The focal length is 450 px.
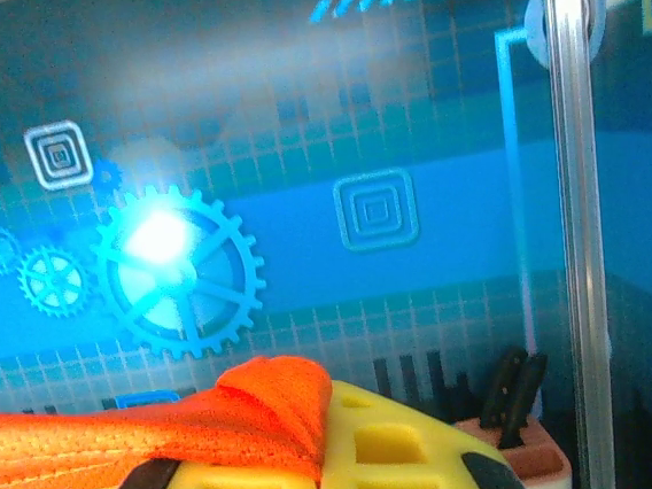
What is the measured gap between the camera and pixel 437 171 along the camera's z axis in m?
0.642

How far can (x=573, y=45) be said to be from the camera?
1.823 ft

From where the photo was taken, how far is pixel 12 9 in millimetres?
605

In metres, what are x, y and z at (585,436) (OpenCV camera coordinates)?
(0.409, 0.303, 0.717)

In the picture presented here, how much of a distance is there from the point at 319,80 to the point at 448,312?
0.393 m

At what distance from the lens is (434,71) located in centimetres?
60.7

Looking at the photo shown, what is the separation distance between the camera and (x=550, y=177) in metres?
0.634

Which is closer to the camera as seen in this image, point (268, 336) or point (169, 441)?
point (169, 441)

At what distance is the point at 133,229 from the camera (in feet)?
2.256

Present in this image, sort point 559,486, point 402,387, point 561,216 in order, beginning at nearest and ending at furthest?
1. point 559,486
2. point 561,216
3. point 402,387

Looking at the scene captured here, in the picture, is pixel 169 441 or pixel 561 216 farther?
pixel 561 216

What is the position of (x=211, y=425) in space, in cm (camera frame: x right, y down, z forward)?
(-1.8, 2.9, 7.1)

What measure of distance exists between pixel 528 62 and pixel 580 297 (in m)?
0.339

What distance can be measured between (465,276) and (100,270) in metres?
0.571

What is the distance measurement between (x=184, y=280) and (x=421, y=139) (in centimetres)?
42.0

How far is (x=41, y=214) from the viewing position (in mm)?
686

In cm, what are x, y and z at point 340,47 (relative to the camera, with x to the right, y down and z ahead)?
(1.9, -26.7, 60.5)

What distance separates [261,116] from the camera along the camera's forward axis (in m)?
0.634

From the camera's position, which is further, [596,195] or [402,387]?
[402,387]

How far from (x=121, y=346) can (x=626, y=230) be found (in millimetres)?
756

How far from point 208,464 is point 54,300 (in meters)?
0.793

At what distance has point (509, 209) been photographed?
650 millimetres

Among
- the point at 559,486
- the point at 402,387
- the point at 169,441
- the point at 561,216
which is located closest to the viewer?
the point at 169,441
